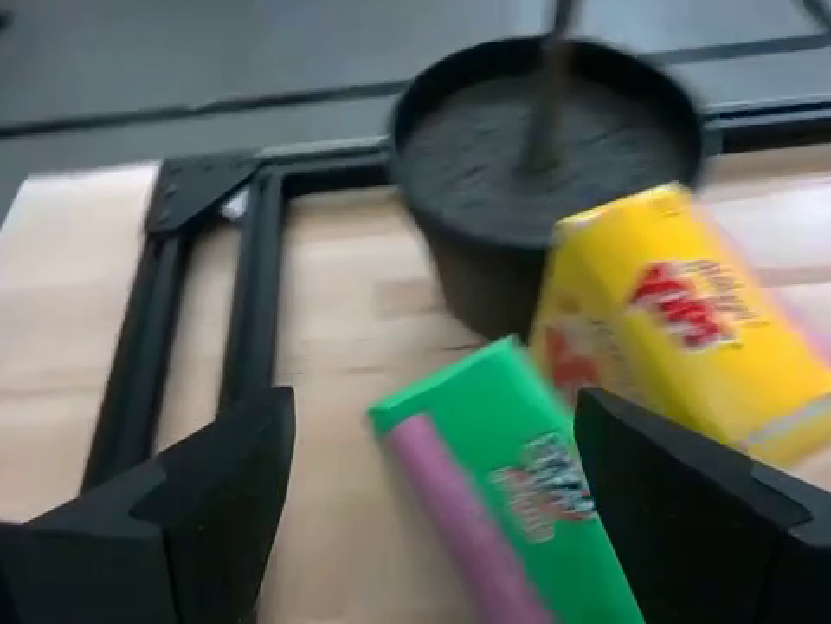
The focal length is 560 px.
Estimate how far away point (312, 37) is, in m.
2.111
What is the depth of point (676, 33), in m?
1.907
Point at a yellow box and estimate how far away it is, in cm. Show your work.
Pixel: (693, 321)
Opposite edges: (559, 221), (789, 466)
Size in pixels = √((789 - 559)² + (466 - 221)²) = 336 px
Physical size ≈ 8.2 cm
Depth = focal length · physical size / size in pixels = 560 · 8.2 / 336 = 13.7 cm
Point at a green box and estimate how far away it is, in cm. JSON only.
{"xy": [508, 486], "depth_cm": 11.9}
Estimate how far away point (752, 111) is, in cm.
32.7
